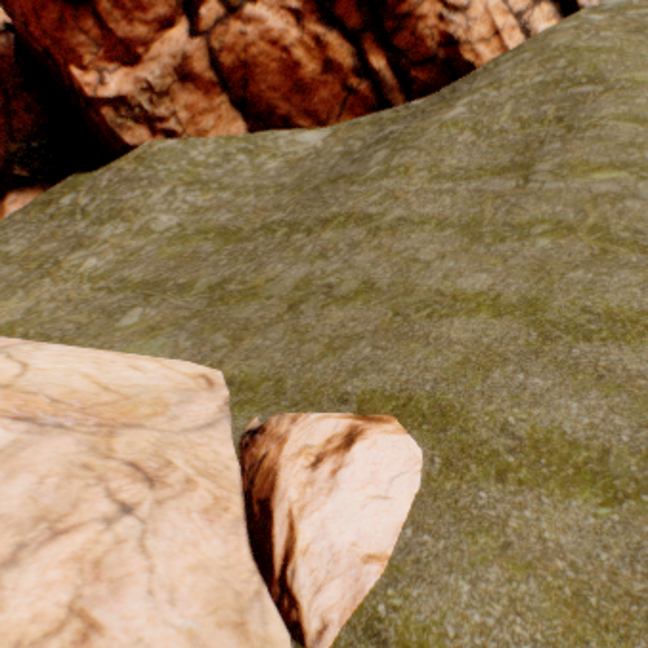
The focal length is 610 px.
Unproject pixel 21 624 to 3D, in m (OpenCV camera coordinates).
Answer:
(-2.80, 2.89, 6.49)

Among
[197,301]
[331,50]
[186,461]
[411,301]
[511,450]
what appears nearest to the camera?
[511,450]

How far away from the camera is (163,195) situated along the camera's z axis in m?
25.4

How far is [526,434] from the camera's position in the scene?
765 cm

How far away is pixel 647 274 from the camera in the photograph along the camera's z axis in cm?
996

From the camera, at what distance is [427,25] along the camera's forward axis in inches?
1024

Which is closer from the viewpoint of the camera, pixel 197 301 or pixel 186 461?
pixel 186 461

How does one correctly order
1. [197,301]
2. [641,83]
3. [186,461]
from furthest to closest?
1. [641,83]
2. [197,301]
3. [186,461]

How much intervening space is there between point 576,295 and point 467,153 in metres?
9.26

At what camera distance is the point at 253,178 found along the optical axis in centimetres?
2489

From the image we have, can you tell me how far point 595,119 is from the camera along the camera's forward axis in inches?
660

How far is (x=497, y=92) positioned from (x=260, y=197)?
9.28m

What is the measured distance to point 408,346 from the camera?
34.1 feet

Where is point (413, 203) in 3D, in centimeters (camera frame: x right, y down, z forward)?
(249, -321, 1624)

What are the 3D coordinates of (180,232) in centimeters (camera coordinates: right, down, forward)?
(-471, -316, 2257)

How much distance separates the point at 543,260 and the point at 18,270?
19.0 m

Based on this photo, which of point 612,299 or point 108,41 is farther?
point 108,41

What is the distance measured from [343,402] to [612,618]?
5340 mm

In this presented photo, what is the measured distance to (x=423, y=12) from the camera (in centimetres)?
2586

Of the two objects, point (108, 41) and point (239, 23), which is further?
point (108, 41)

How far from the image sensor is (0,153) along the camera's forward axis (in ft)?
114

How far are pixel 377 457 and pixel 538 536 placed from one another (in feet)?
7.81

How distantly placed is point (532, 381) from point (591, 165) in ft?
27.7
